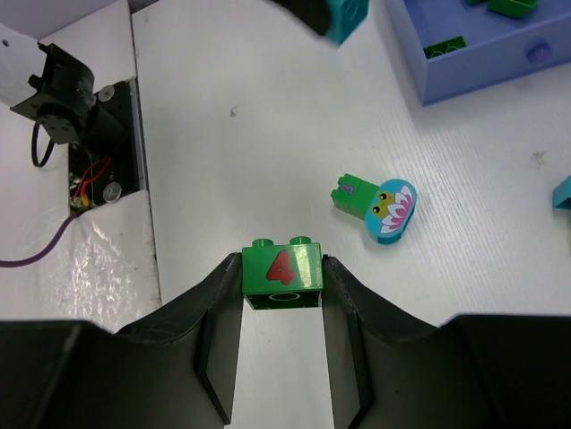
estimated depth of pixel (330, 324)	11.0 centimetres
pixel (92, 117) z distance from camera	44.5 centimetres
distance camera to pixel (383, 294)	35.3 centimetres
viewer distance to pixel (114, 312)	43.2 centimetres
range offset pixel (207, 152) behind pixel (254, 297)	32.6 centimetres
measured depth of pixel (40, 151)	55.6 centimetres
Distance (pixel (114, 312), pixel (383, 294))	32.2 centimetres
spatial distance pixel (330, 324) to pixel (92, 117)	45.3 centimetres
